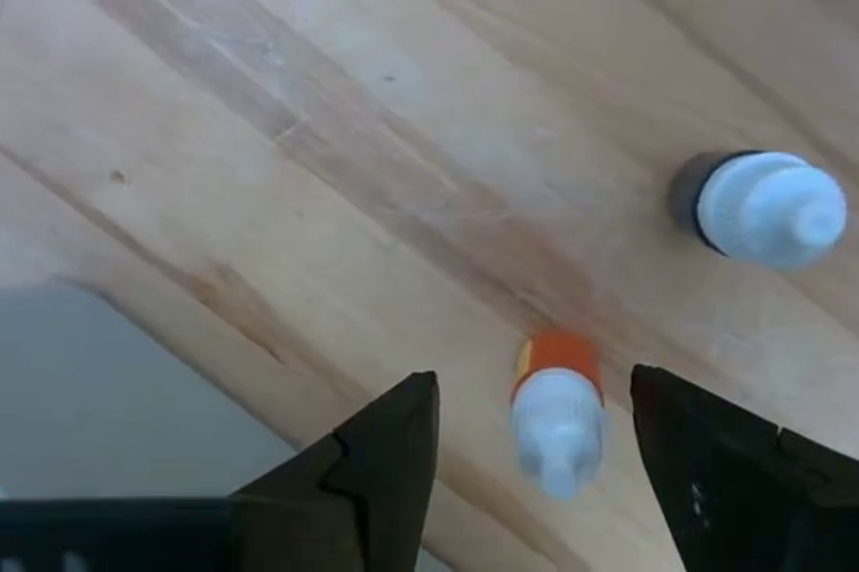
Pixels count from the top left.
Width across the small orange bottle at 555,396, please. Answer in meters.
0.015 meters.
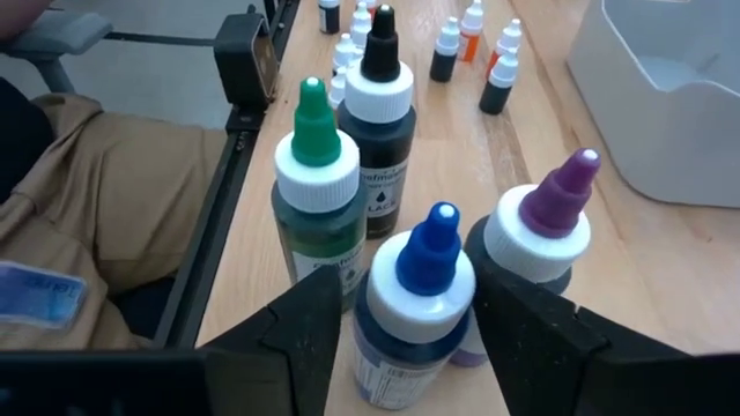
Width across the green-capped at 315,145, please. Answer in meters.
0.011 meters.
